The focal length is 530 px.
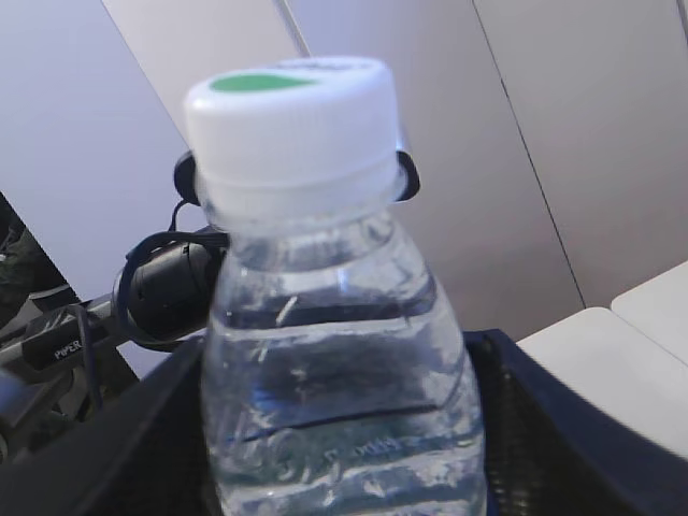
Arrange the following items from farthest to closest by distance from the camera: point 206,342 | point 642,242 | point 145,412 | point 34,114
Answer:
1. point 642,242
2. point 34,114
3. point 206,342
4. point 145,412

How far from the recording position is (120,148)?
0.971 metres

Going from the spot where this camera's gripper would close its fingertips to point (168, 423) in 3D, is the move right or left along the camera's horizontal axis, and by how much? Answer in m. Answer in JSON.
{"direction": "left", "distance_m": 0.028}

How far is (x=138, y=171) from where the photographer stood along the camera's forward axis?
0.989 metres

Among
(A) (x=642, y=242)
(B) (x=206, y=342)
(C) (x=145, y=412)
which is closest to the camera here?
(C) (x=145, y=412)

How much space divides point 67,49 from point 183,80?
19.2cm

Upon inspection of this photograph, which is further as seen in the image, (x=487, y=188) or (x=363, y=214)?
(x=487, y=188)

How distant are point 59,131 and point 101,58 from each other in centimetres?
14.9

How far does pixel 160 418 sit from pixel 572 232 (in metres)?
1.334

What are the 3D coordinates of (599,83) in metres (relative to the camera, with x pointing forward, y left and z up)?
(1.137, -0.542, 0.330)

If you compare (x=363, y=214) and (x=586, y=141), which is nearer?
(x=363, y=214)

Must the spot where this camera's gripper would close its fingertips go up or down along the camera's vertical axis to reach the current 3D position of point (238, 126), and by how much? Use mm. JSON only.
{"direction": "up", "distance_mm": 45}

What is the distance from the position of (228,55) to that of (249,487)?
985 millimetres

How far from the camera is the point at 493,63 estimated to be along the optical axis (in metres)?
1.122

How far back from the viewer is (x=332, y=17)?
1019mm

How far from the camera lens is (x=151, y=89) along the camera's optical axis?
96.2cm

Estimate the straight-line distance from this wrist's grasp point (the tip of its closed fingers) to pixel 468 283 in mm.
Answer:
1167

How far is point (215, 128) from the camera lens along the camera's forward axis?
0.309ft

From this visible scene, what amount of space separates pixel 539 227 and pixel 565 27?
0.446 m

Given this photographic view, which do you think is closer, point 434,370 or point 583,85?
point 434,370

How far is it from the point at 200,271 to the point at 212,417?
171 mm

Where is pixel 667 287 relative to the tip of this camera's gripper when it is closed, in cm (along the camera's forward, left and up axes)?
(69.6, -49.5, -5.1)

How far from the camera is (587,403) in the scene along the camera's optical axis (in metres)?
0.087

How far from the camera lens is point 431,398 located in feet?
0.321

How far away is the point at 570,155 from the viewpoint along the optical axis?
1.206 m

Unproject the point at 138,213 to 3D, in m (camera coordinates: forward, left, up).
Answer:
(1.006, 0.394, 0.046)

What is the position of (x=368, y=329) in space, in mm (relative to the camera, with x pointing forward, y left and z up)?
(97, -4, -17)
